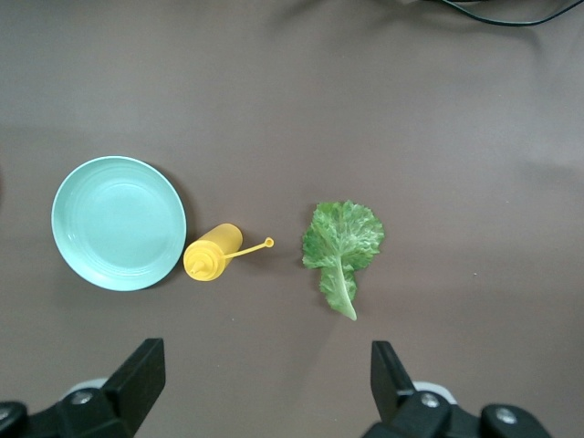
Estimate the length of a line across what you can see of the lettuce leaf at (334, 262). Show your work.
Actual span ≈ 14.3 cm
Opposite edges: (324, 294), (355, 204)
Apparent span = sqrt((355 - 324)^2 + (294 - 204)^2) = 95 px
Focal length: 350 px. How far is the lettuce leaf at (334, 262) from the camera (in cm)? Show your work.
Distance = focal length * actual span / apparent span = 350 * 14.3 / 95 = 52.7 cm
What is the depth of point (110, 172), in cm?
51.4
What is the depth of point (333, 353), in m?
0.56
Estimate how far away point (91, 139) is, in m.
0.52
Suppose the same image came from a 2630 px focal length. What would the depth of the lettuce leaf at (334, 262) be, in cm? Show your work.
Distance = focal length * actual span / apparent span = 2630 * 14.3 / 95 = 395.9 cm
